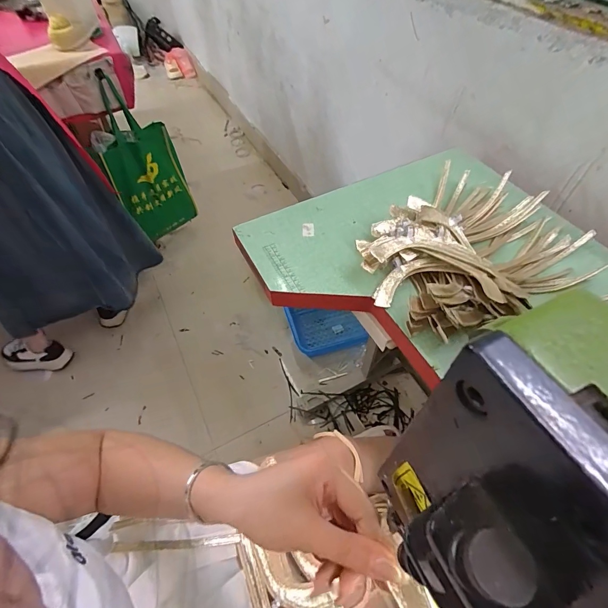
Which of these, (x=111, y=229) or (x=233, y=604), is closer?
(x=233, y=604)

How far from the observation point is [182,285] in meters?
1.47

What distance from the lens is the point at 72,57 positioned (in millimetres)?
1050

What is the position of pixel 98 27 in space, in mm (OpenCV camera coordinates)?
(-674, -907, 1152)

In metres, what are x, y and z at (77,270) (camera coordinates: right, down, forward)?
(-0.678, -0.099, 1.049)

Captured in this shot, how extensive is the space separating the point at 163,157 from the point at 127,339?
27.70 inches

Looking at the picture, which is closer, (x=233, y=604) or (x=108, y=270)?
(x=233, y=604)

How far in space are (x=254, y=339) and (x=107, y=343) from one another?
0.56m

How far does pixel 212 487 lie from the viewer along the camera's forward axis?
0.28m

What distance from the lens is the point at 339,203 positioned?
0.64 metres

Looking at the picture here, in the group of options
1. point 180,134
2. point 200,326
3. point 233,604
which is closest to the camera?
point 233,604

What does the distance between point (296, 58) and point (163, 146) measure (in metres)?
0.64

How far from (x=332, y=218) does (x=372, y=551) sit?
1.651ft

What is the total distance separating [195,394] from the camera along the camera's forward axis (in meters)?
1.27

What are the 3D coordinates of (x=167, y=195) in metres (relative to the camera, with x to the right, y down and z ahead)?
(-0.545, -0.433, 1.396)

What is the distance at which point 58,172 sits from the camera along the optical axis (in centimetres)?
87.0

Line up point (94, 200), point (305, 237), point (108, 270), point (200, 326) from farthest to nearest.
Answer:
1. point (200, 326)
2. point (108, 270)
3. point (94, 200)
4. point (305, 237)

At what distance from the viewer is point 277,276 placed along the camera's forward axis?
1.799ft

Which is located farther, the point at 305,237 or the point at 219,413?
the point at 219,413

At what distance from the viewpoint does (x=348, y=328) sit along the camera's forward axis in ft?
4.38

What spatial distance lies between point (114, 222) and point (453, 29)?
3.173 ft

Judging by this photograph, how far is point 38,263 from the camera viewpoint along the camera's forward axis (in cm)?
100.7

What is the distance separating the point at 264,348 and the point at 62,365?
0.73 meters
